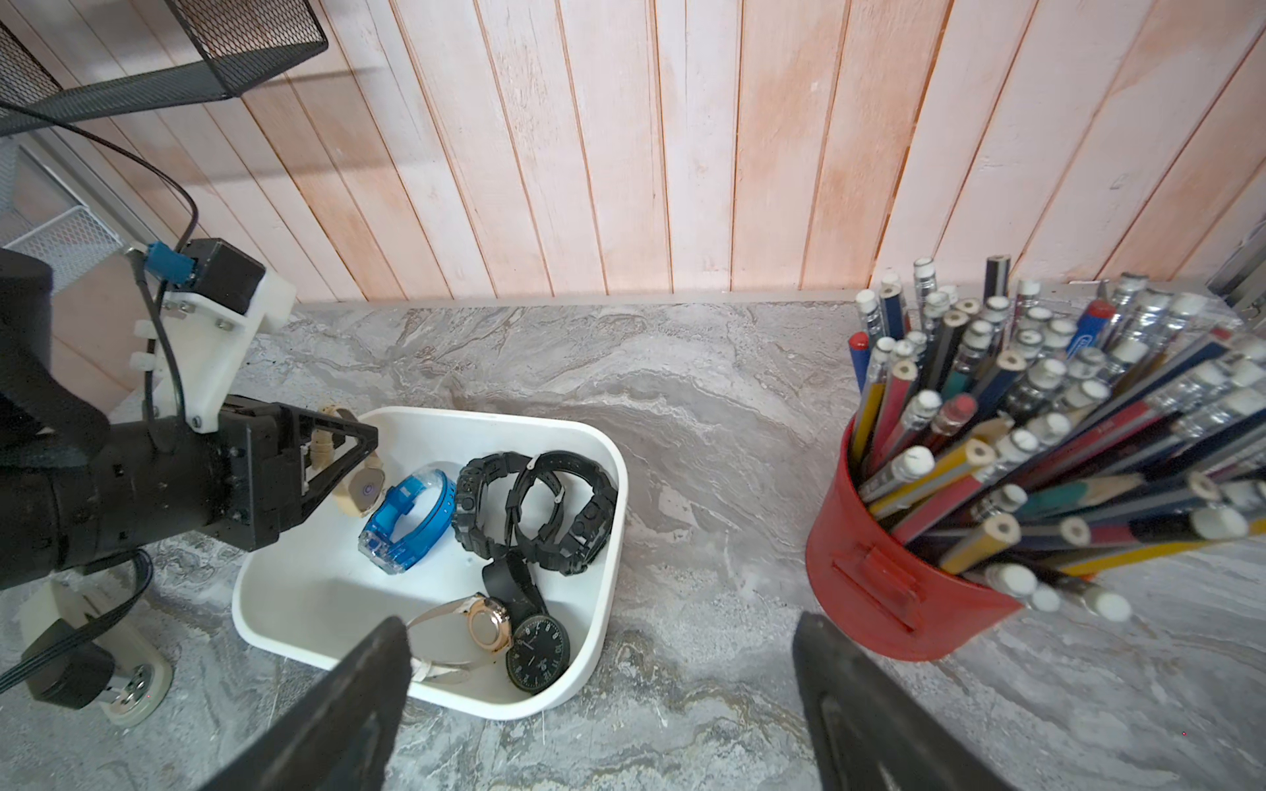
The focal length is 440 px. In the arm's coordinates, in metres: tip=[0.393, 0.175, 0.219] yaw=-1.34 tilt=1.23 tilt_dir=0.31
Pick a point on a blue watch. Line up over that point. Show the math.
Blue watch: at (407, 522)
Going straight down, the gripper lands at: (683, 763)
Error right in the image ≈ -0.204 m
Error up in the image ≈ 0.141 m
Image right, in the arm's axes = (cos(yaw), sin(yaw)) = (cos(-1.34), sin(-1.34)) = (0.229, -0.973)
Image up, in the arm's axes = (-sin(yaw), cos(yaw)) = (0.973, 0.229)
Move = error right × image right + error up × image up = -0.204 × (0.229, -0.973) + 0.141 × (0.973, 0.229) = (0.090, 0.231) m
Goal = tip + move = (0.393, 0.175) + (0.090, 0.231) = (0.483, 0.406) m
Length of the move = √(0.090² + 0.231²) = 0.248 m
Lined up already (within 0.02 m)? 0.248 ≥ 0.02, so no
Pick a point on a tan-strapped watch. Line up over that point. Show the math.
Tan-strapped watch: at (357, 489)
Going straight down, the gripper lands at: (683, 763)
Error right in the image ≈ -0.226 m
Error up in the image ≈ 0.150 m
Image right, in the arm's axes = (cos(yaw), sin(yaw)) = (cos(-1.34), sin(-1.34)) = (0.229, -0.973)
Image up, in the arm's axes = (-sin(yaw), cos(yaw)) = (0.973, 0.229)
Move = error right × image right + error up × image up = -0.226 × (0.229, -0.973) + 0.150 × (0.973, 0.229) = (0.094, 0.254) m
Goal = tip + move = (0.393, 0.175) + (0.094, 0.254) = (0.487, 0.429) m
Length of the move = √(0.094² + 0.254²) = 0.271 m
Lined up already (within 0.02 m)? 0.271 ≥ 0.02, so no
